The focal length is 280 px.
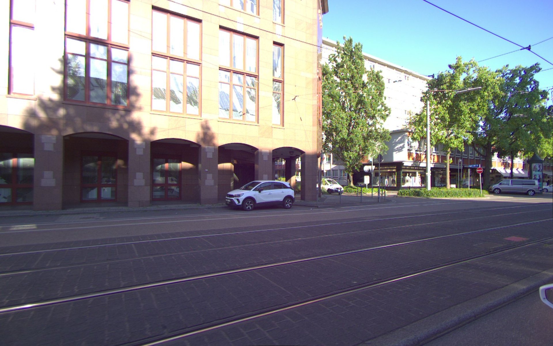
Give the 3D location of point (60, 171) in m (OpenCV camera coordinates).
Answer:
(-10.08, -0.13, 13.08)

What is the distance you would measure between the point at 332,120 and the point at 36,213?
101ft

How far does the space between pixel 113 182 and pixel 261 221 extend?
41.1 feet

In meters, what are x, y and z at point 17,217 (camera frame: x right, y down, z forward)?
(-9.54, 1.48, 10.34)

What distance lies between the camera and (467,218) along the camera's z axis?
10.0 meters

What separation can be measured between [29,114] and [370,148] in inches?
1276

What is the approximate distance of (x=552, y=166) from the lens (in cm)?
6983

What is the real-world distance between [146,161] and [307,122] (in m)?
10.9

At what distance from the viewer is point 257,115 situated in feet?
59.9

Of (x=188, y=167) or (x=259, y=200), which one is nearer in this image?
(x=259, y=200)

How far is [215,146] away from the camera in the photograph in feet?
55.2

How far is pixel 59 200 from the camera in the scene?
42.8ft

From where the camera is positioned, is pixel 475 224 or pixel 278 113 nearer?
pixel 475 224

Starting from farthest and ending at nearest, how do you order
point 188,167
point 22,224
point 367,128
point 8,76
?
point 367,128 > point 188,167 > point 8,76 > point 22,224

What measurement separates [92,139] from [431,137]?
34.5 m

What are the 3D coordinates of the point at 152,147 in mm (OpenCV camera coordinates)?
(-7888, -1674, 17788)

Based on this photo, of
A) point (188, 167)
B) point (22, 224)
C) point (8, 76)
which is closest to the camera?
point (22, 224)

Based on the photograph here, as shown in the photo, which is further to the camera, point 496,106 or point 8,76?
point 496,106

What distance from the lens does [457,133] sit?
35373 mm

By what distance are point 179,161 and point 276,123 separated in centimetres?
698

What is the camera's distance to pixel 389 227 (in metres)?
8.01

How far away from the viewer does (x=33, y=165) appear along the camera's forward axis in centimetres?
1512

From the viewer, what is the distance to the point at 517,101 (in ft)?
115
